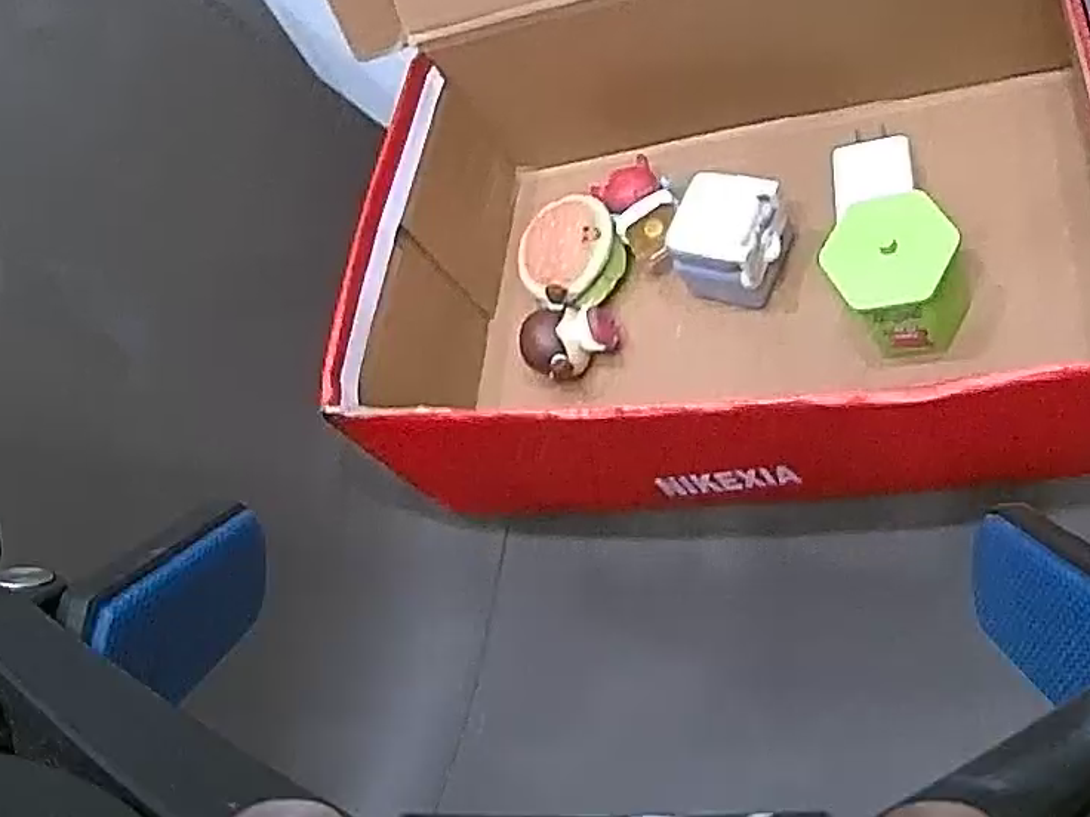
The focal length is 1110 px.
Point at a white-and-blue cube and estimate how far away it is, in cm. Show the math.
Position in the image: (729, 236)
Opposite edges: (713, 300), (742, 175)
Apparent size = √((742 − 713)² + (300 − 175)²) = 128 px
Real size ≈ 5.9 cm
Depth = focal length × real size / apparent size = 1110 × 5.9 / 128 = 51.2 cm
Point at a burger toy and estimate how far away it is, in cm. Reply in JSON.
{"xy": [570, 247], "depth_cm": 53.2}
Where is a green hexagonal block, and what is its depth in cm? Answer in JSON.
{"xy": [892, 265], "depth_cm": 43.2}
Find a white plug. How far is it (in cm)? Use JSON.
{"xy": [874, 169], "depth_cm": 49.6}
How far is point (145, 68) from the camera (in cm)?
47.0
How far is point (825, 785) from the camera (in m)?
0.374
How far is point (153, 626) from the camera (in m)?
0.098
